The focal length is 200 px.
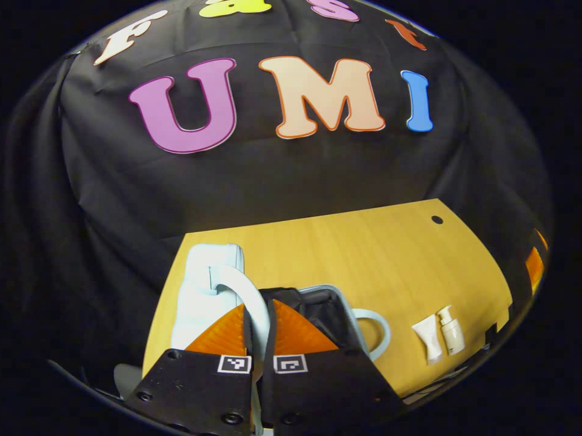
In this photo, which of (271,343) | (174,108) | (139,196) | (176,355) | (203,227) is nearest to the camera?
(176,355)

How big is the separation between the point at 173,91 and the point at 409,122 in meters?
0.751

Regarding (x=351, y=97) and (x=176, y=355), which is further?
(x=351, y=97)

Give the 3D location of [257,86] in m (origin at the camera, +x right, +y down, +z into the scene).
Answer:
(-0.070, -0.383, 0.385)

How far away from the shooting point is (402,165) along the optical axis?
651 mm

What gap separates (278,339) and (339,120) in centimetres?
58.2

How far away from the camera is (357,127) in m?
0.511

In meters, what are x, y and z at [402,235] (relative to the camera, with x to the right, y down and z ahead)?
(0.404, 0.070, 0.617)

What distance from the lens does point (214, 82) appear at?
13.67 inches

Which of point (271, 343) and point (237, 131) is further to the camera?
point (237, 131)

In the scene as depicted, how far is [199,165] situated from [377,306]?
0.659m

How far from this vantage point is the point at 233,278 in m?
0.132

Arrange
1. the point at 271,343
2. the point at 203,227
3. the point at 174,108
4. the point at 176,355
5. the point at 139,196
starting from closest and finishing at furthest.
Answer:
1. the point at 176,355
2. the point at 271,343
3. the point at 174,108
4. the point at 139,196
5. the point at 203,227

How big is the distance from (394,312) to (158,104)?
0.877 meters

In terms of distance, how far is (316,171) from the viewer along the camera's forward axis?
1.947 ft

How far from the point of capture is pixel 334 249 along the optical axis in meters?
0.602

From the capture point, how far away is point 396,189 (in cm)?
73.3

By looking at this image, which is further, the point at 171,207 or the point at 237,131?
the point at 171,207

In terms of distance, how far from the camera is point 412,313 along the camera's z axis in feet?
1.228

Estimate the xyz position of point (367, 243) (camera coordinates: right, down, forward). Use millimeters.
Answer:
(255, 95, 606)

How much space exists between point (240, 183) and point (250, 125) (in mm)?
204

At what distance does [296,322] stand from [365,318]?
388 millimetres

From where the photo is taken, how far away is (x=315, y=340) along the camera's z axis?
0.086 m
